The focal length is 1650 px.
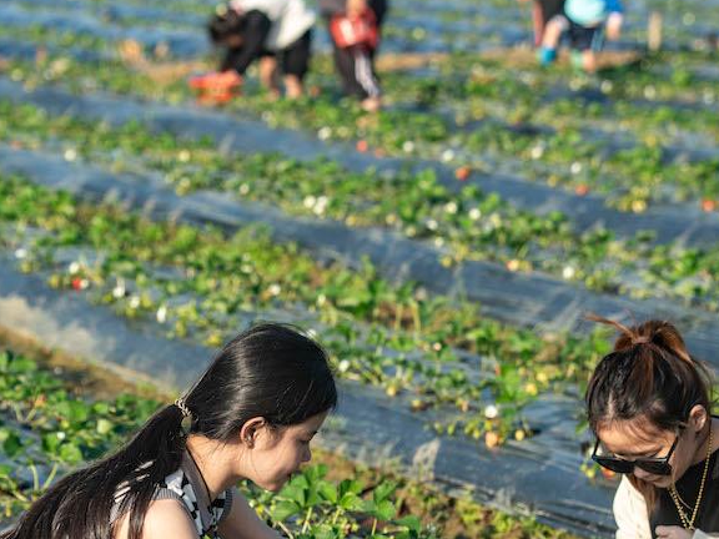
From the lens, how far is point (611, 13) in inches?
492

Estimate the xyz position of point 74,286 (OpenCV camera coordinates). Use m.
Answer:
(-1.26, 0.07, 7.29)

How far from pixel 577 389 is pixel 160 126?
6015 millimetres

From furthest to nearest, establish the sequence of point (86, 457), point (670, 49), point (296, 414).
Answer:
1. point (670, 49)
2. point (86, 457)
3. point (296, 414)

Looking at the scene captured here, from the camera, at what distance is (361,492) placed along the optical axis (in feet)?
17.8

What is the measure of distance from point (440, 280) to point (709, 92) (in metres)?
5.51

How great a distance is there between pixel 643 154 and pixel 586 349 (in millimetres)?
3272

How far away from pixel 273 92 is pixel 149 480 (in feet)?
31.0

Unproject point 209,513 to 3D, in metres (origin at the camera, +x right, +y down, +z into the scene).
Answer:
(-0.30, 0.49, 3.26)

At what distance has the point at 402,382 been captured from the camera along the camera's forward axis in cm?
584

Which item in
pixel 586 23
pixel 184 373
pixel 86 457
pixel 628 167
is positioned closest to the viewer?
pixel 86 457

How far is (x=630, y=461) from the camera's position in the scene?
369cm

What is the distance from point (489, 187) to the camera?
916 centimetres

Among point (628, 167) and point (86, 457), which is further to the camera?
point (628, 167)

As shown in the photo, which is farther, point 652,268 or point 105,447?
point 652,268

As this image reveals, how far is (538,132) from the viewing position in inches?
420

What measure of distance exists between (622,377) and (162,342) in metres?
3.25

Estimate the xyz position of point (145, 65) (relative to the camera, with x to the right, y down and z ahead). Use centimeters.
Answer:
(-199, -189, 1539)

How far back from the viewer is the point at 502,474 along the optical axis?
518 cm

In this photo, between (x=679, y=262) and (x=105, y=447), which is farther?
(x=679, y=262)

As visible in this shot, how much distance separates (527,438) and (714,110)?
6846 millimetres

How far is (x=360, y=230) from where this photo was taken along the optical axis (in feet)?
26.9

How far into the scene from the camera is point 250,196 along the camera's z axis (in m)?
9.07
